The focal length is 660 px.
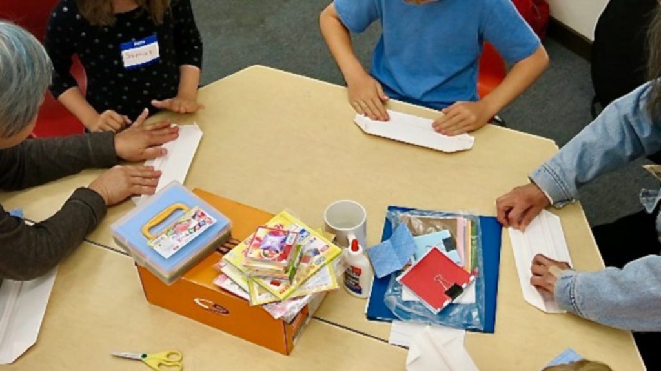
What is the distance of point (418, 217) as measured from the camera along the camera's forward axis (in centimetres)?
128

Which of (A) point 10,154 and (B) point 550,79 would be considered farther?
(B) point 550,79

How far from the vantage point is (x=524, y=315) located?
1.13m

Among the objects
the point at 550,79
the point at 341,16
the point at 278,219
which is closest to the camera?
the point at 278,219

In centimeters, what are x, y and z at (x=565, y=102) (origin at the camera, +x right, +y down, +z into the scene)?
(94, -33, 264)

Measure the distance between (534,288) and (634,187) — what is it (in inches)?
53.4

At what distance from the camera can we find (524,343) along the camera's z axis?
1.09 metres

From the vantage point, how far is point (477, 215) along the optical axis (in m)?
1.29

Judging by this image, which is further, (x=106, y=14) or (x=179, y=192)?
(x=106, y=14)

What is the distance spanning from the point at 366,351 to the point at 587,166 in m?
0.61

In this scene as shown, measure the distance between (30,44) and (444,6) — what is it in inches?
36.6

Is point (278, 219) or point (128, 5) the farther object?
point (128, 5)

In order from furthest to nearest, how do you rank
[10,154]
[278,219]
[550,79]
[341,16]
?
1. [550,79]
2. [341,16]
3. [10,154]
4. [278,219]

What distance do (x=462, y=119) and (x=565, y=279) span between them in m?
0.47

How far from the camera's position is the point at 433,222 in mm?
1275

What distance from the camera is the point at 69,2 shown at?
1.54 meters

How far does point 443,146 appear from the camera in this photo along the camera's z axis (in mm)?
1420

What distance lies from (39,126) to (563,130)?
72.0 inches

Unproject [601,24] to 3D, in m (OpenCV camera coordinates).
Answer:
(0.82, -0.49, 2.00)

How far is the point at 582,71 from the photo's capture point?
2.77 m

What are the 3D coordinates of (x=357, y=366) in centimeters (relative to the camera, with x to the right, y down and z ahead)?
(4, 29, 106)

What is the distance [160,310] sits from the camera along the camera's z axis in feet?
3.80

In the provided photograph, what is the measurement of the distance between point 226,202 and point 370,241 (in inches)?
11.0
